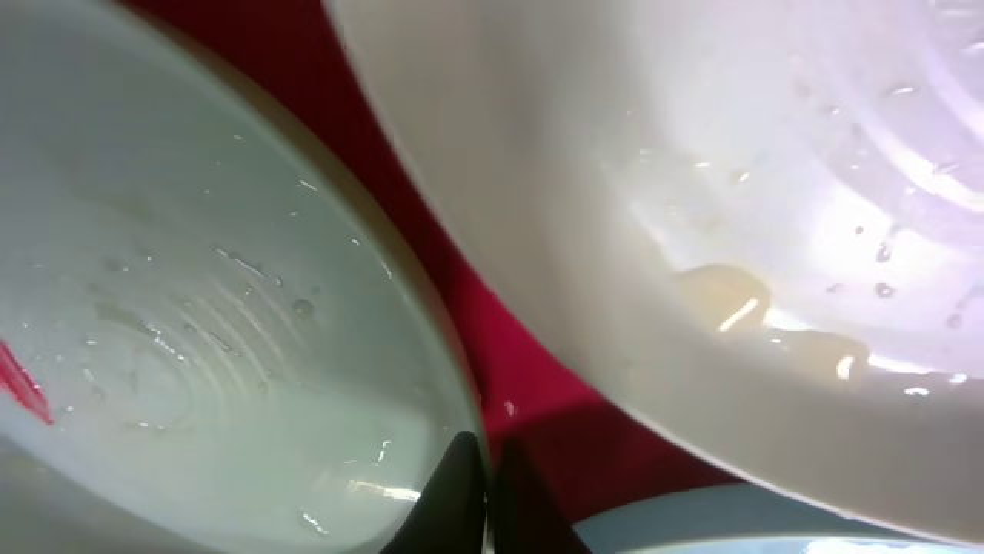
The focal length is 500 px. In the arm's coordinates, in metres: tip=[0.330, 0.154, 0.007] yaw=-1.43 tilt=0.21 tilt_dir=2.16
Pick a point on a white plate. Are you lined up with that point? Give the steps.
White plate: at (694, 231)
Going straight down, the gripper lands at: (496, 420)
Gap right in the image ≈ 0.029 m
Gap up in the image ≈ 0.046 m
Image right, in the arm's axes = (cos(yaw), sin(yaw)) = (cos(-1.43), sin(-1.43)) = (0.140, -0.990)
Image up, in the arm's axes = (-sin(yaw), cos(yaw)) = (0.990, 0.140)
Move = gap right × image right + gap up × image up = 0.029 × (0.140, -0.990) + 0.046 × (0.990, 0.140) = (0.050, -0.022) m
New position = tip + move = (0.330, 0.154) + (0.050, -0.022) = (0.380, 0.132) m
Length of the move = √(0.050² + (-0.022)²) = 0.055 m
Lined up (within 0.02 m)? 0.055 ≥ 0.02, so no
